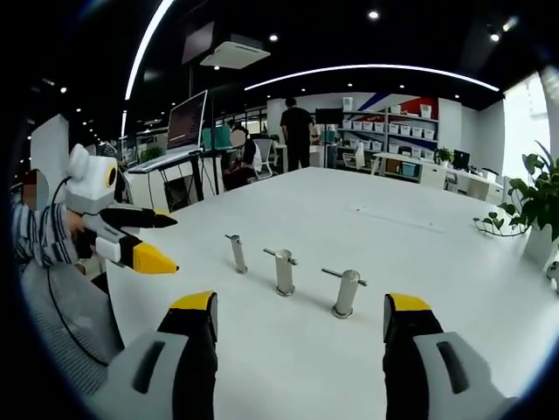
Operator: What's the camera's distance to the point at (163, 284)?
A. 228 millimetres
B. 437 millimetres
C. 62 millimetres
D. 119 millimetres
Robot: A. 228 millimetres
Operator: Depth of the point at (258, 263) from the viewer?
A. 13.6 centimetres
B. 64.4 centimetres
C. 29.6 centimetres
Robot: C. 29.6 centimetres
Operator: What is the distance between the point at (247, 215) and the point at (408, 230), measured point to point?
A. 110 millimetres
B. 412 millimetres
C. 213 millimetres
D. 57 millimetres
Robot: B. 412 millimetres
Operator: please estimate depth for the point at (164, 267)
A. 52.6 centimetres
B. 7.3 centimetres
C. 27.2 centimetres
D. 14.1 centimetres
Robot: D. 14.1 centimetres
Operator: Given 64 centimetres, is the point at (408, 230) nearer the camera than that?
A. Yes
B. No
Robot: A. Yes
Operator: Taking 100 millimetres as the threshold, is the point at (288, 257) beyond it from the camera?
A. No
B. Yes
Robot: B. Yes
